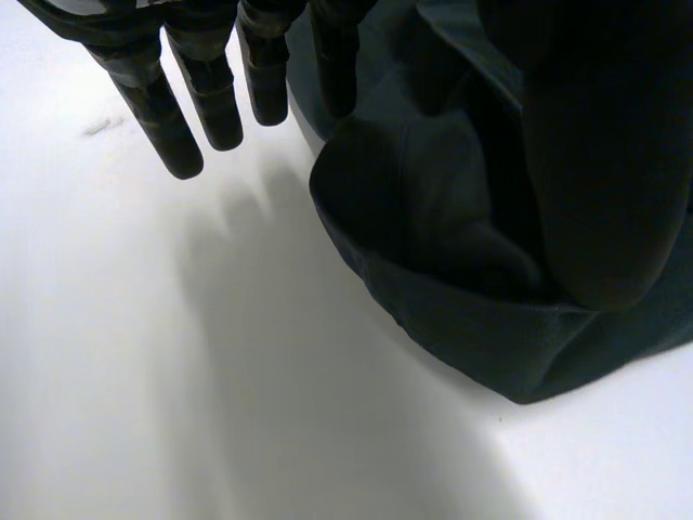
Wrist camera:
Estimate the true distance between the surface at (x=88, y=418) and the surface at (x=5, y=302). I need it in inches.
3.1

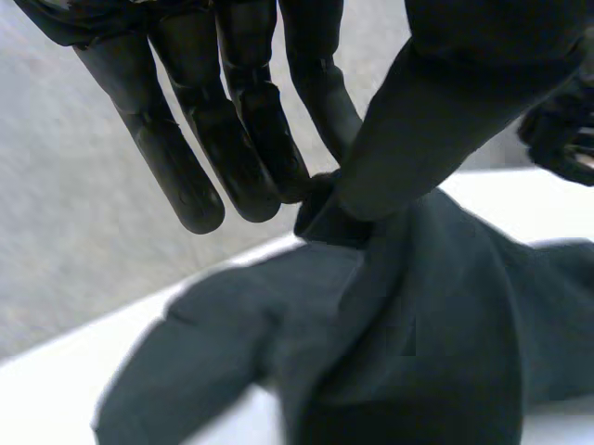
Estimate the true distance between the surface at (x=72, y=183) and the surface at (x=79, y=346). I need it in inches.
9.9

